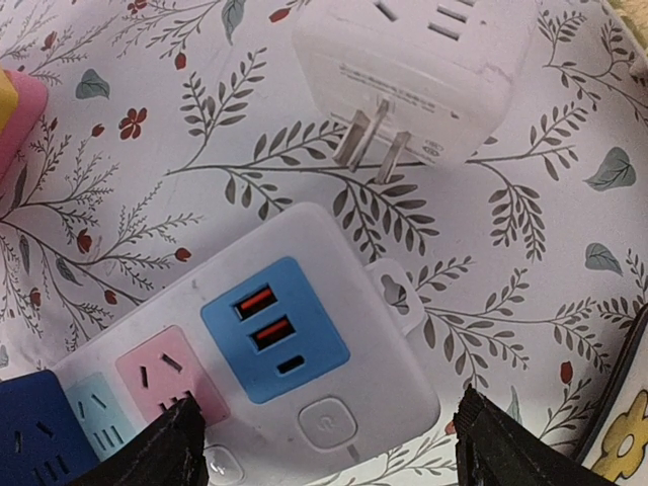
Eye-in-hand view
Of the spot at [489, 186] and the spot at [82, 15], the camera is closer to the spot at [489, 186].
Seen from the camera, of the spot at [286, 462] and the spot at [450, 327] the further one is the spot at [450, 327].
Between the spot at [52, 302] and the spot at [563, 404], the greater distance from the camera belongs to the spot at [52, 302].
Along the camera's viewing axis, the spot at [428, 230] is twelve centimetres out.
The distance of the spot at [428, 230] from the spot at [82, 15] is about twenty-four centimetres.
